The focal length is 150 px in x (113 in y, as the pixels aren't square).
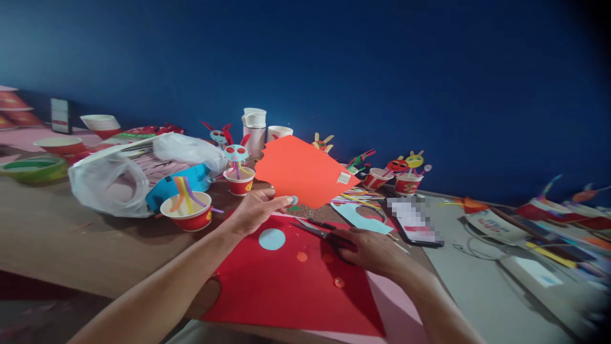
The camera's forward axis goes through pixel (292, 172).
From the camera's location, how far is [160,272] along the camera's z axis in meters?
0.181

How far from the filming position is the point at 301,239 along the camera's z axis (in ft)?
1.024

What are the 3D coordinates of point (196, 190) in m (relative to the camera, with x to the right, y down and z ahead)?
(-0.238, 0.060, 0.370)

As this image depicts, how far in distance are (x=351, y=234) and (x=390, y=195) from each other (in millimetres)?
327

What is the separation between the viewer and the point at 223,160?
1.303 ft

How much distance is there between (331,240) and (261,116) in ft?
1.423

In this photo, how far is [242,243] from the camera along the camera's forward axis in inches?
11.39

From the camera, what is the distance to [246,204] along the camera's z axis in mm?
220

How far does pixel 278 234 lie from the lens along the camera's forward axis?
31.7cm

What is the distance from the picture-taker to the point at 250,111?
39.0 centimetres

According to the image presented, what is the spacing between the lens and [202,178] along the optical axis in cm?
37.8

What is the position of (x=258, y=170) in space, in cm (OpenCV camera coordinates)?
(-6.2, -0.4, 27.1)

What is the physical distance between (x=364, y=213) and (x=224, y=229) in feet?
1.178

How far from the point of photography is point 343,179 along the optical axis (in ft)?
0.853

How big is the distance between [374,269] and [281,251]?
0.156 meters

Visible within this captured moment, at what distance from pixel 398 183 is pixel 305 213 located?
1.144 ft

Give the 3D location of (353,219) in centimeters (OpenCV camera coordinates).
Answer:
(15.5, 16.1, 38.2)
